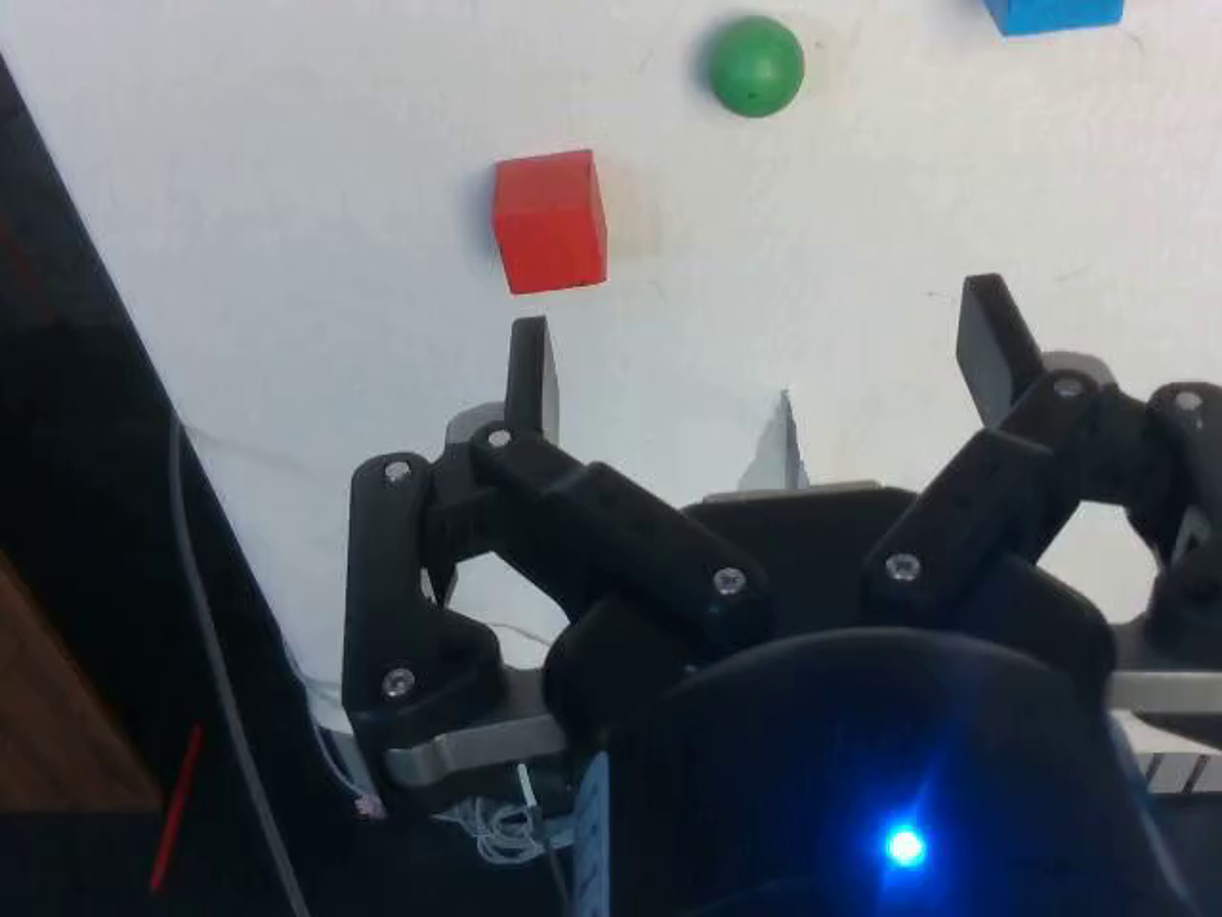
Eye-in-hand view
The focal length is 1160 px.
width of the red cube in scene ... 5.4 cm
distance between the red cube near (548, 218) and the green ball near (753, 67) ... 11.7 cm
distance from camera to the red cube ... 55.9 cm
